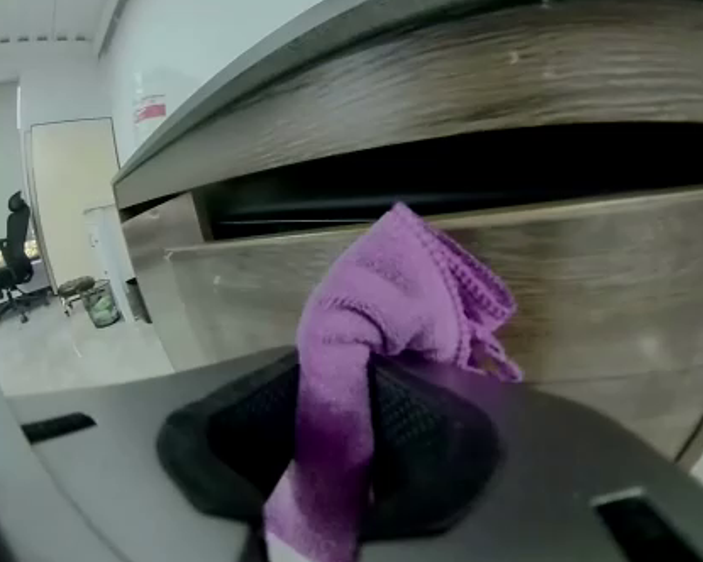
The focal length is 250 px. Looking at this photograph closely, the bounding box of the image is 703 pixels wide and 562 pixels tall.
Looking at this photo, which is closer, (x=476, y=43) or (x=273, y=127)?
(x=476, y=43)

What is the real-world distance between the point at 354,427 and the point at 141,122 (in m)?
1.322

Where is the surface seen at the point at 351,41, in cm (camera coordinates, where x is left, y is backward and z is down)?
(-0.2, -8.1, -10.4)

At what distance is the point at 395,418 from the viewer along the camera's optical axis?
9.0cm

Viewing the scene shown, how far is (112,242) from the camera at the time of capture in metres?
1.212

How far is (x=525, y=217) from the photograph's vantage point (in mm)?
76

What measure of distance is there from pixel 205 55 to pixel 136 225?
94.8 centimetres

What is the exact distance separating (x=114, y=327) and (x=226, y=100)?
1.946 metres

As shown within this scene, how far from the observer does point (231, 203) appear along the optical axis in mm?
210

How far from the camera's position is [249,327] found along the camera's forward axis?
0.169 m

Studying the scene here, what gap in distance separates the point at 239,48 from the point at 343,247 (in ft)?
3.326

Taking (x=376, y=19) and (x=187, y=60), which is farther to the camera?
(x=187, y=60)

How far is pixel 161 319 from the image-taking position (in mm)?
437

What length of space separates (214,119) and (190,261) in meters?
0.112

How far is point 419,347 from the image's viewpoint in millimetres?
107

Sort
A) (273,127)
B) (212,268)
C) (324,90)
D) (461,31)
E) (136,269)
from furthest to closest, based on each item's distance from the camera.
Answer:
(136,269) → (212,268) → (273,127) → (324,90) → (461,31)

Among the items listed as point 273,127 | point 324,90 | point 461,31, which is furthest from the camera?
point 273,127

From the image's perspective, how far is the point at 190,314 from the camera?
0.211 m

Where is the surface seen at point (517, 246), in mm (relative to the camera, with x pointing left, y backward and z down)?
(-58, -81, -10)

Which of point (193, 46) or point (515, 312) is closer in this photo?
point (515, 312)

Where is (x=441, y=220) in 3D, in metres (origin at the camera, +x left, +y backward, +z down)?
(-0.039, -0.105, -0.025)

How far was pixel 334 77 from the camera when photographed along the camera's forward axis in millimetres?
95

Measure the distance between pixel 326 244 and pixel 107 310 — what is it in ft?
6.784
